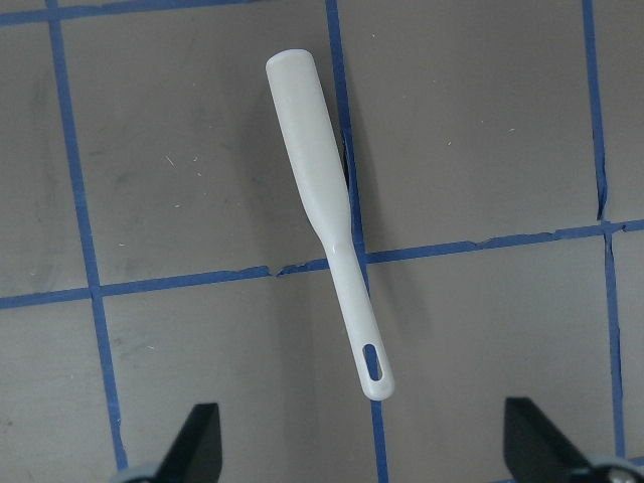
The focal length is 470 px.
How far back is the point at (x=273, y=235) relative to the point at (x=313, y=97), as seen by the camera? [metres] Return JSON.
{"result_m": 0.060}

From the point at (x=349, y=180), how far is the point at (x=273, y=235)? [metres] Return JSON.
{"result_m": 0.084}

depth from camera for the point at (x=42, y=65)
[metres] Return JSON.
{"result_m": 0.391}

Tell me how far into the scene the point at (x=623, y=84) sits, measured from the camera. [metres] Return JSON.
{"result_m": 0.427}

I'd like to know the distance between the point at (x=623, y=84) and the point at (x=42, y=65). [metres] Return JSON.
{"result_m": 0.513}

